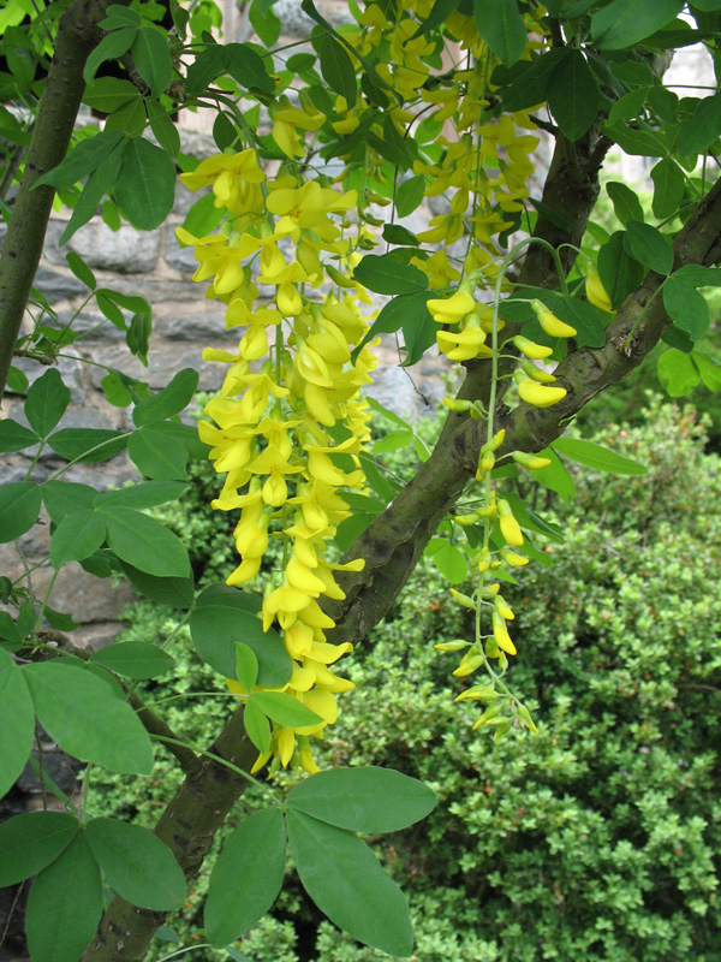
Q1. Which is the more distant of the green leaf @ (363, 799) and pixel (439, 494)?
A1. pixel (439, 494)

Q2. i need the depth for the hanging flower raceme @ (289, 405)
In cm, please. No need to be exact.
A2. 53

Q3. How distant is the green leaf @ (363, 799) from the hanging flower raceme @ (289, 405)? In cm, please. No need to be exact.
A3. 17

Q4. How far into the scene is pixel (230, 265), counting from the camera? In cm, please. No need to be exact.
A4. 50

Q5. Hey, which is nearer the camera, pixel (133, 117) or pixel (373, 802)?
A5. pixel (373, 802)

